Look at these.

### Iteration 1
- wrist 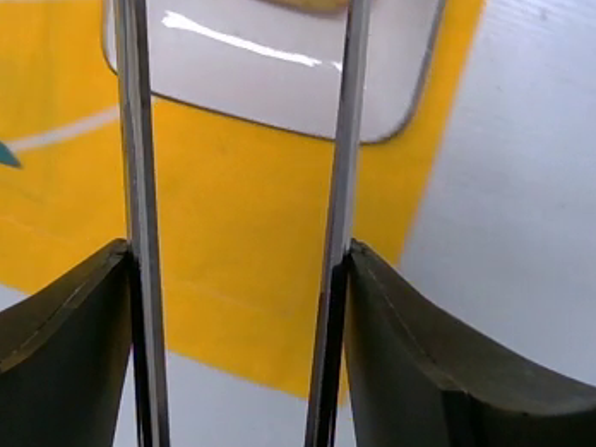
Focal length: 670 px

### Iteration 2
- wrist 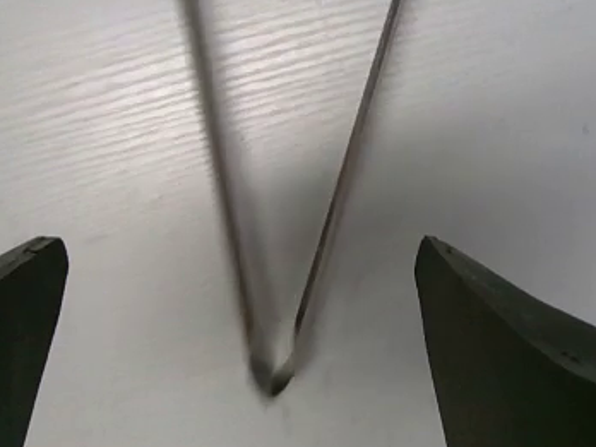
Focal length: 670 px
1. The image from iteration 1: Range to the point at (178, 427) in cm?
40.5 cm
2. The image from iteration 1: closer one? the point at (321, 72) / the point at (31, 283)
The point at (321, 72)
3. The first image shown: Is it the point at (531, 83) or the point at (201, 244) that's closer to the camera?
The point at (531, 83)
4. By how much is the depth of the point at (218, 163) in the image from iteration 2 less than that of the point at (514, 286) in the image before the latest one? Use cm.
5.9 cm
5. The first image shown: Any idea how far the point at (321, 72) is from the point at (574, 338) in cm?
18.5 cm
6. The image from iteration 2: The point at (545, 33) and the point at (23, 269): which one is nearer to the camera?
The point at (23, 269)
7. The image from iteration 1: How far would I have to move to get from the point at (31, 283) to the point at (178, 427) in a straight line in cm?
12.3 cm
